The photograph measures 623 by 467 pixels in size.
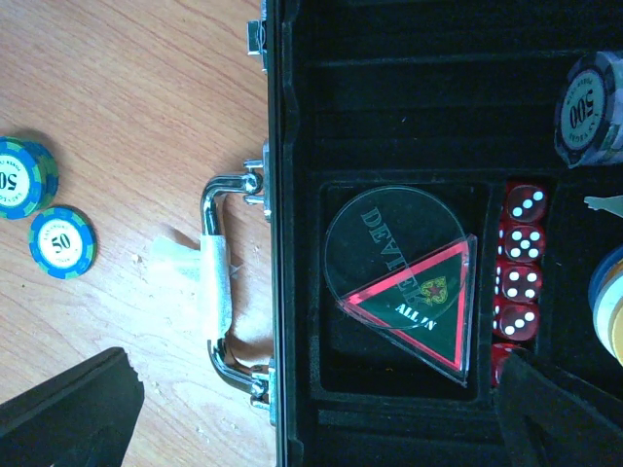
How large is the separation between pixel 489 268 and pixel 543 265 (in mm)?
21

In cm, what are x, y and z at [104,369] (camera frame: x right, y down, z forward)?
(-4.4, 2.9, 7.9)

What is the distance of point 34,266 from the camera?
0.21m

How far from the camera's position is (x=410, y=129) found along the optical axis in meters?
0.17

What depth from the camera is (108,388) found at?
0.264 feet

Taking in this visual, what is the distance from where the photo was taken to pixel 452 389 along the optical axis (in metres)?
0.17

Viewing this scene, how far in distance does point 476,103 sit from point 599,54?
4.3cm

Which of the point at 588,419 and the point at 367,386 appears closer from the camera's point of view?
the point at 588,419

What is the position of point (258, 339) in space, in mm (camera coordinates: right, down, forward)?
(-28, 55, 199)

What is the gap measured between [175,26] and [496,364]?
0.21 metres

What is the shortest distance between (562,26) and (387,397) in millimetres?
171

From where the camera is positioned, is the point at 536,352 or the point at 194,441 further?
the point at 194,441

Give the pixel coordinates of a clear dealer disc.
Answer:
(381, 237)

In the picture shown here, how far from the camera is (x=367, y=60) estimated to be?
0.15m

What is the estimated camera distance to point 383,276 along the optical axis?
0.17m

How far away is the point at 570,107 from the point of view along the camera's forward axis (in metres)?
0.14

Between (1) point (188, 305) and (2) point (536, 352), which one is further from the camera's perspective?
(1) point (188, 305)

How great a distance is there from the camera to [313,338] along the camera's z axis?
0.17 m
